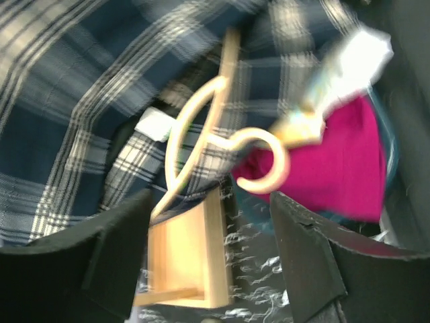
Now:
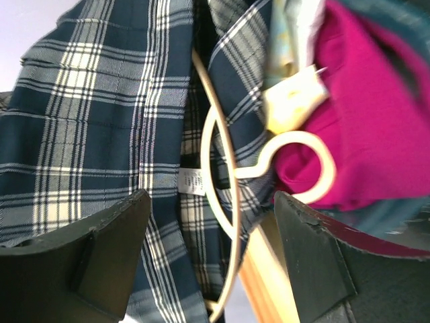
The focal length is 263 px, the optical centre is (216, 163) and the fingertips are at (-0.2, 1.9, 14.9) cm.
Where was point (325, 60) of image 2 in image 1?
[331, 123]
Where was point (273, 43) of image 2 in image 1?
[312, 90]
